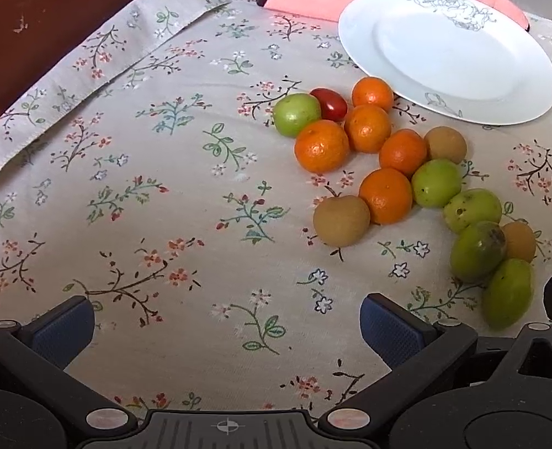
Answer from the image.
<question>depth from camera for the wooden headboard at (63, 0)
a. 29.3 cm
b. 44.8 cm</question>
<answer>a</answer>
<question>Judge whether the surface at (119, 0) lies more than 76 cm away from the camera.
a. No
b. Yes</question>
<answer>a</answer>
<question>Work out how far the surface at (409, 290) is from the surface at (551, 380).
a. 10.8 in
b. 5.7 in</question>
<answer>b</answer>
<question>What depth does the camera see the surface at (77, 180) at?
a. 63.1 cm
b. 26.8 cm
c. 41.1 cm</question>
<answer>b</answer>
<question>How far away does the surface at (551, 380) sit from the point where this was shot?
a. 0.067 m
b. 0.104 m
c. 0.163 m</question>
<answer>a</answer>
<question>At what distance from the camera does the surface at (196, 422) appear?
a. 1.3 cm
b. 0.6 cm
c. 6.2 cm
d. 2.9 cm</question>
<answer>c</answer>
